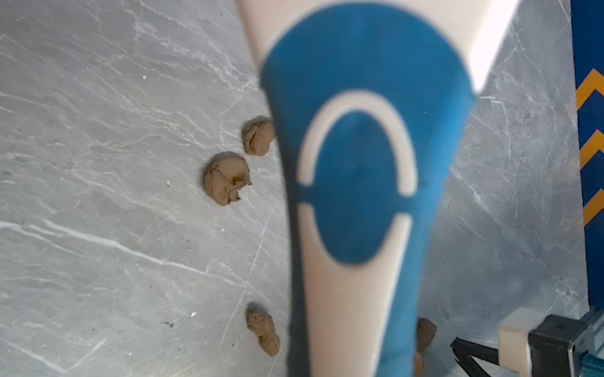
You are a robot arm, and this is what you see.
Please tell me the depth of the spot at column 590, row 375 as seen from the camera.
About 24.4 cm
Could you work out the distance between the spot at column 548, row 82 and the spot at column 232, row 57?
About 43.5 cm
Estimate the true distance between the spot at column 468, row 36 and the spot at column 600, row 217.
About 75.1 cm
